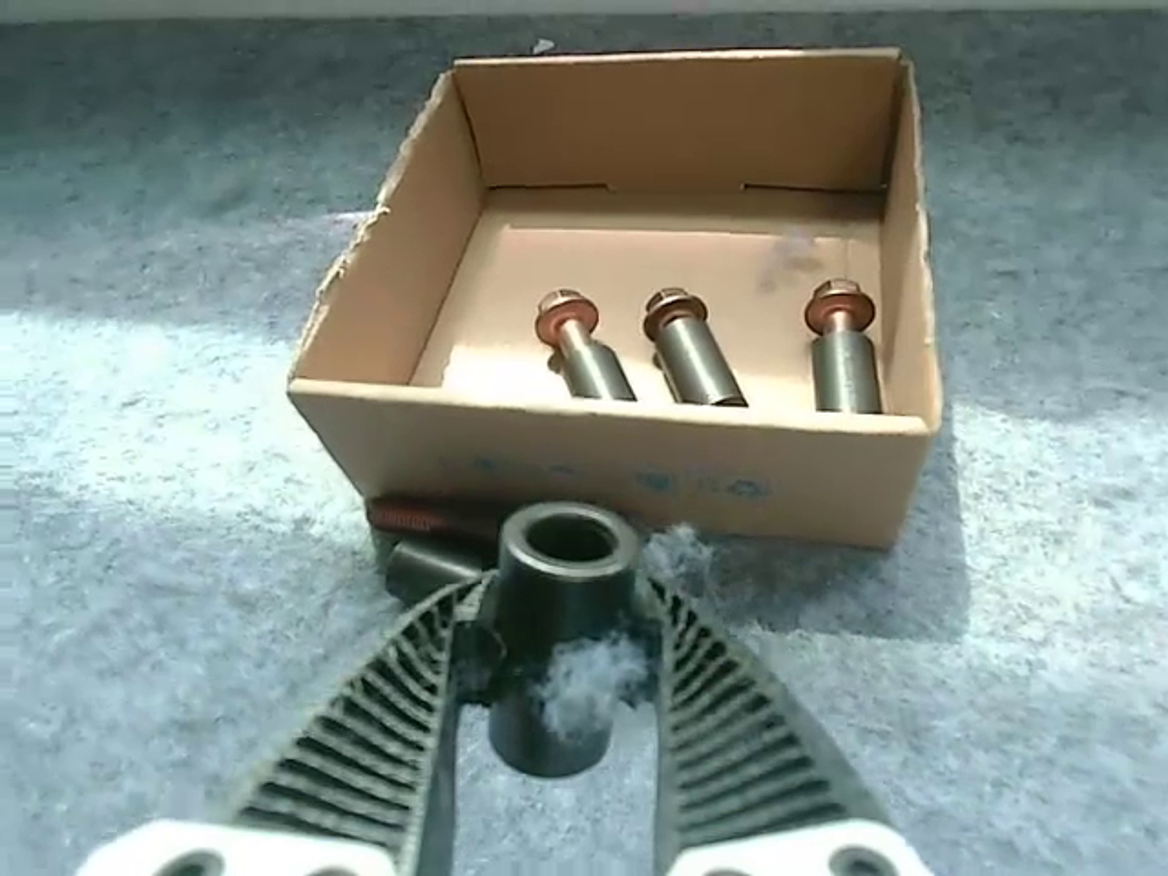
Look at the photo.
Operator: Measure the width of the copper hex-head bolt at pixel (836, 309) from the image.
A) 0.7 inches B) 1.3 inches
Robot: A) 0.7 inches
Operator: Identify the one closer to the camera: the cardboard box or the copper hex-head bolt at pixel (836, 309).
A) the copper hex-head bolt B) the cardboard box
Robot: A) the copper hex-head bolt
